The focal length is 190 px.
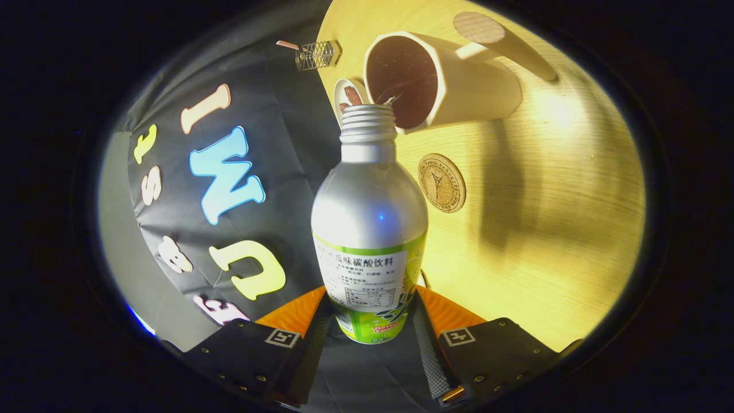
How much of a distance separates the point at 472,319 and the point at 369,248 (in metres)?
0.081

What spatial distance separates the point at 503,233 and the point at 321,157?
0.606 m

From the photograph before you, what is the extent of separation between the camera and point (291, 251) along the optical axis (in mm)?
660

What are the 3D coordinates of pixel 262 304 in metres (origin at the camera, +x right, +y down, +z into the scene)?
(-0.516, 0.487, 0.667)

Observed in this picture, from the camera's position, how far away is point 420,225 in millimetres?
87

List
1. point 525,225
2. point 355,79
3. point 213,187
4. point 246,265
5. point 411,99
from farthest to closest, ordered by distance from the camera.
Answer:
point 246,265 → point 213,187 → point 355,79 → point 525,225 → point 411,99

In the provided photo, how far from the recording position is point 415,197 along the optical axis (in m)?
0.087

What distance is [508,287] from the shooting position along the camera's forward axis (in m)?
0.223

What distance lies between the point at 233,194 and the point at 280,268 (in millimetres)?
378

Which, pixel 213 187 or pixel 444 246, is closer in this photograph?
pixel 444 246

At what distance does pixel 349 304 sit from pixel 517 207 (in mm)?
206

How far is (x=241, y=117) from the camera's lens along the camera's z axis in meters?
0.495

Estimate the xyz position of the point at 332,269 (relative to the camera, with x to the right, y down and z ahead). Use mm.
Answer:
(-21, 33, 91)

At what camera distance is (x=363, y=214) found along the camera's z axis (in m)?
0.076

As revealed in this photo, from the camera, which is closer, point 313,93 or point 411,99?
point 411,99

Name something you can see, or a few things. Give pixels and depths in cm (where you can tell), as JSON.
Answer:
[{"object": "silver bottle", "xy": [370, 211], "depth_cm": 7.7}, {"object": "round cork coaster", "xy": [441, 182], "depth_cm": 26.4}, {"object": "small white dish", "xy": [350, 94], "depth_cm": 33.6}, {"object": "wooden table", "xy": [545, 229]}, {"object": "cream mug", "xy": [441, 80], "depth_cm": 7.0}]

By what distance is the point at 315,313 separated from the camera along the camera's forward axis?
0.323 ft

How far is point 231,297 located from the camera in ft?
2.040
